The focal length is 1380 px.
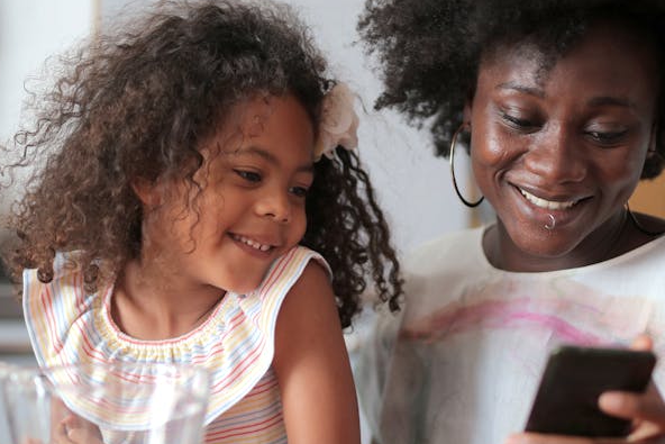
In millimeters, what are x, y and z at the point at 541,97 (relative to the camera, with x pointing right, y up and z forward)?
(201, 120, 1324)

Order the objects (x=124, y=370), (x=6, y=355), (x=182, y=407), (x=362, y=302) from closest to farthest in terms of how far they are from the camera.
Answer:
(x=182, y=407)
(x=124, y=370)
(x=362, y=302)
(x=6, y=355)

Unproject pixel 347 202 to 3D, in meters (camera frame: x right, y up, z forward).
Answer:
(0.02, 0.02, 1.49)

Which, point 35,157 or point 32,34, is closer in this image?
point 35,157

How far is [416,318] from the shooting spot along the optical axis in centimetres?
147

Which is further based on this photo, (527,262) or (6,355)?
(6,355)

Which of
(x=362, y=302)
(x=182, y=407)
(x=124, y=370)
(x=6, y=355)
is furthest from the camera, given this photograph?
(x=6, y=355)

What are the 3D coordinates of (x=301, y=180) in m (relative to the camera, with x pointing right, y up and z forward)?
(-0.03, 0.04, 1.35)

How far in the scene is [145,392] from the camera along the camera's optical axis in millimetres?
890

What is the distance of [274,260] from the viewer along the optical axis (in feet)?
4.43

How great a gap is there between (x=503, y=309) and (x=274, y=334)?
266 mm

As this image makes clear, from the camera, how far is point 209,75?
1.33 metres

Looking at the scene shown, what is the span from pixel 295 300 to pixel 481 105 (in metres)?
0.28

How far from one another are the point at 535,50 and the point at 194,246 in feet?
1.25

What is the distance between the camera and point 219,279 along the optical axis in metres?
1.32

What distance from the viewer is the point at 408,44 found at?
148 centimetres

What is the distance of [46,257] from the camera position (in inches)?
54.7

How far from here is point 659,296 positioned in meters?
1.33

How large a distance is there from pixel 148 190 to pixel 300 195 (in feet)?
0.49

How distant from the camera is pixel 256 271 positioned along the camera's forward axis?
52.2 inches

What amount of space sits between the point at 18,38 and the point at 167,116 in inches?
59.5

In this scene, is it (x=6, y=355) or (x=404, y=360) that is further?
(x=6, y=355)

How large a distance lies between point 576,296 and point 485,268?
121 mm
